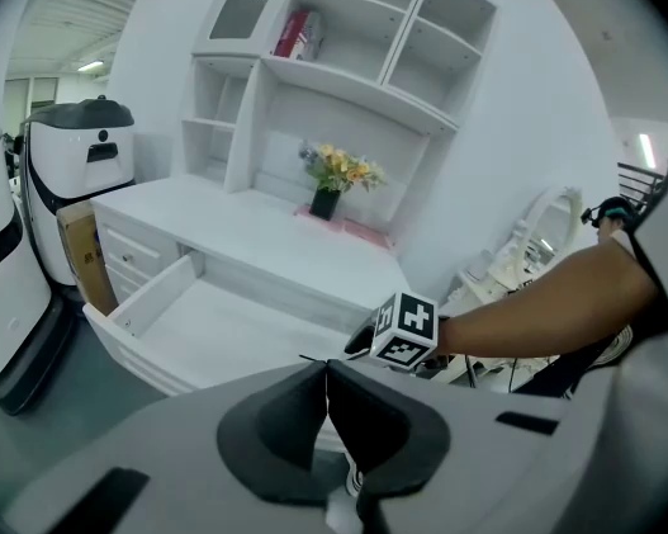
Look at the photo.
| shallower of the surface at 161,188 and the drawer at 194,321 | the drawer at 194,321 |
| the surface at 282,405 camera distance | 63 mm |
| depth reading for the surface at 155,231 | 356 mm |
